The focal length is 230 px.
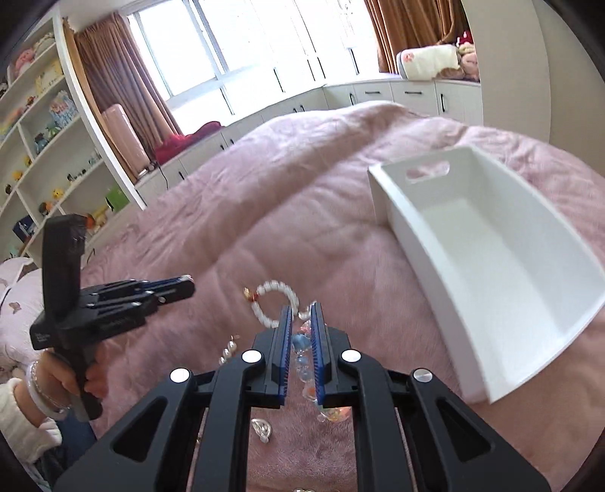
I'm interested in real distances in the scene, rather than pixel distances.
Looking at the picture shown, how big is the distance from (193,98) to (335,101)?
1333 mm

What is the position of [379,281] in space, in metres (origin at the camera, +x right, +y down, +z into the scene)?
(0.096, 0.037, 0.274)

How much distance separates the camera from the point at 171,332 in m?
0.30

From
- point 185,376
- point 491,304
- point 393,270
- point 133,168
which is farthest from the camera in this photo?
point 133,168

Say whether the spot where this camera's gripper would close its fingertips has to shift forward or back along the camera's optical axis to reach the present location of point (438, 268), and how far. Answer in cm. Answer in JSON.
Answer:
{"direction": "forward", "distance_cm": 2.5}

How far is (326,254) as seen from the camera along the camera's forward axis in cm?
32.3

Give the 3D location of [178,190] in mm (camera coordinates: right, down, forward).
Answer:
(-546, -271, 893)

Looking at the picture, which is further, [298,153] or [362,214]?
[298,153]

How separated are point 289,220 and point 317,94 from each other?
1.97 m

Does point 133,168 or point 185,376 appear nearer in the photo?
point 185,376

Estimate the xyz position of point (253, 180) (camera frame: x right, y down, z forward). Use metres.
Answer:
(-0.108, -0.160, 0.496)

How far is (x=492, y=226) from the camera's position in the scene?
0.846ft

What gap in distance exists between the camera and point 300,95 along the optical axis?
1.68 meters

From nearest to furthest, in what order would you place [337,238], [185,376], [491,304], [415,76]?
1. [185,376]
2. [491,304]
3. [337,238]
4. [415,76]

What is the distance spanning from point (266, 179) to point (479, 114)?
1416 mm

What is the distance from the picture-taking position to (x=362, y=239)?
33.3 centimetres

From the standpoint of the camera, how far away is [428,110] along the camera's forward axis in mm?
1223

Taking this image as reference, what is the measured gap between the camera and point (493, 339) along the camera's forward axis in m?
0.17

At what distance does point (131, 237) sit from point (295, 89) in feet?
7.46

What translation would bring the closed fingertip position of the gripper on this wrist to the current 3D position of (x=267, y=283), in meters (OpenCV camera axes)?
(-0.049, 0.008, 0.188)

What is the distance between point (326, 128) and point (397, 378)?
0.64 meters

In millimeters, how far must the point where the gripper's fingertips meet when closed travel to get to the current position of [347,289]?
160

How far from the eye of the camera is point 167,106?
143.2cm

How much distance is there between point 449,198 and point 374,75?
2.03m

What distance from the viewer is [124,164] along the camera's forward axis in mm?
1145

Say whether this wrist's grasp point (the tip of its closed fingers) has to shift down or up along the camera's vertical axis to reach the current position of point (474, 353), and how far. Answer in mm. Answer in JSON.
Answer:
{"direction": "down", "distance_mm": 27}

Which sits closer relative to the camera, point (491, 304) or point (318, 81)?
point (491, 304)
